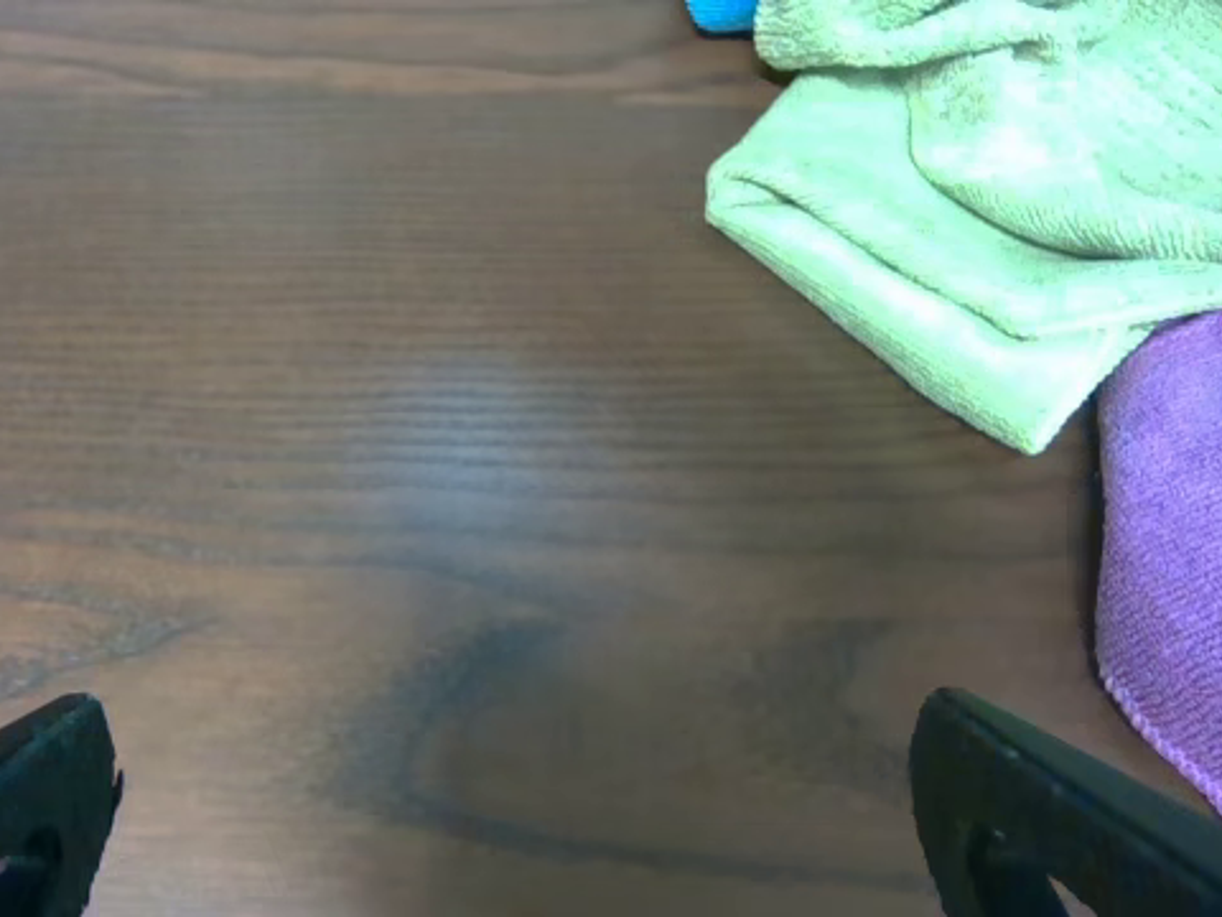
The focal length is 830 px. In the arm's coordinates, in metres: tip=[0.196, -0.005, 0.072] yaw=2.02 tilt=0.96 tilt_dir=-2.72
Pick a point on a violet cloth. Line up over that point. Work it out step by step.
Violet cloth: at (1210, 398)
Going straight down, the gripper lands at: (487, 836)
Gap right in the picture ≈ 0.164 m
Gap up in the picture ≈ 0.089 m
Picture right, in the arm's axes = (cos(yaw), sin(yaw)) = (cos(2.02), sin(2.02)) = (-0.434, 0.901)
Picture up, in the arm's axes = (-sin(yaw), cos(yaw)) = (-0.901, -0.434)
Move = gap right × picture right + gap up × picture up = 0.164 × (-0.434, 0.901) + 0.089 × (-0.901, -0.434) = (-0.151, 0.109) m
Target = tip + move = (0.196, -0.005) + (-0.151, 0.109) = (0.045, 0.104) m
Distance to move = √((-0.151)² + 0.109²) = 0.186 m
Already lined up (within 0.02 m)? 0.186 ≥ 0.02, so no
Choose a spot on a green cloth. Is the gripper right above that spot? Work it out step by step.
Green cloth: at (1019, 187)
Going straight down, the gripper lands at: (487, 836)
Gap right in the picture ≈ 0.143 m
Gap up in the picture ≈ 0.159 m
Picture right, in the arm's axes = (cos(yaw), sin(yaw)) = (cos(2.02), sin(2.02)) = (-0.434, 0.901)
Picture up, in the arm's axes = (-sin(yaw), cos(yaw)) = (-0.901, -0.434)
Move = gap right × picture right + gap up × picture up = 0.143 × (-0.434, 0.901) + 0.159 × (-0.901, -0.434) = (-0.205, 0.060) m
Target = tip + move = (0.196, -0.005) + (-0.205, 0.060) = (-0.009, 0.055) m
Distance to move = √((-0.205)² + 0.060²) = 0.214 m
Lined up (within 0.02 m)? 0.214 ≥ 0.02, so no
